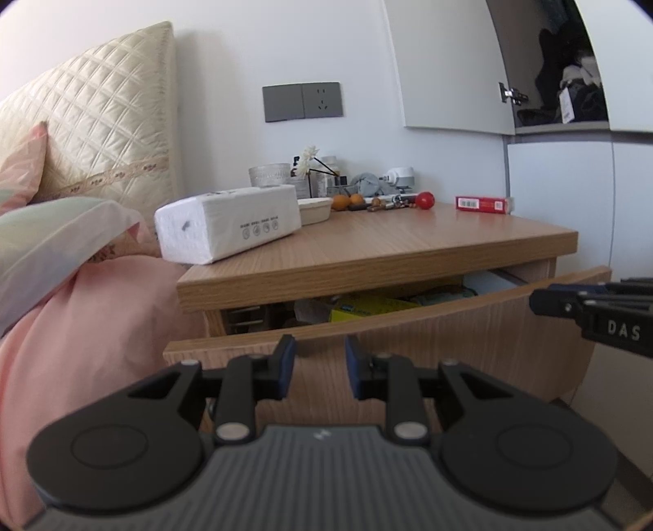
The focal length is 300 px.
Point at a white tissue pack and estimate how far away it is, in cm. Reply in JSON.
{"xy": [209, 227], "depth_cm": 23.4}
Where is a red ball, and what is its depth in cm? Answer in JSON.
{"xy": [425, 199], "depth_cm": 45.0}
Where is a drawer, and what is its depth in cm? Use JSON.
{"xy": [493, 332], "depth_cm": 16.9}
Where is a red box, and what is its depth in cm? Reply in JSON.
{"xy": [495, 205], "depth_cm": 37.5}
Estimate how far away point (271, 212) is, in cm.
30.0
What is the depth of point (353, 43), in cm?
55.5
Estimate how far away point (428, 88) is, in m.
0.592
